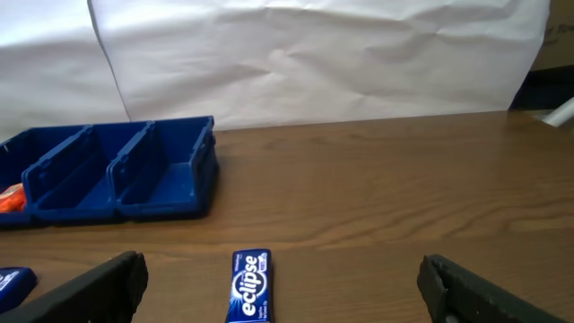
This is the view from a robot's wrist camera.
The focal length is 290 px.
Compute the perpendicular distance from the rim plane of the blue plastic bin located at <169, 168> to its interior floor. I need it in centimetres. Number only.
8.0
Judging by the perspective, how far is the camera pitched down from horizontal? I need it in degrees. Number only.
30
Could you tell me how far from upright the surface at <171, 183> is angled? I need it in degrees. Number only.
89
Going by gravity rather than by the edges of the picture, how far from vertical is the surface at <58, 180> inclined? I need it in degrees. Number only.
2
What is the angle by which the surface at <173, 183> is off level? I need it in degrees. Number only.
1
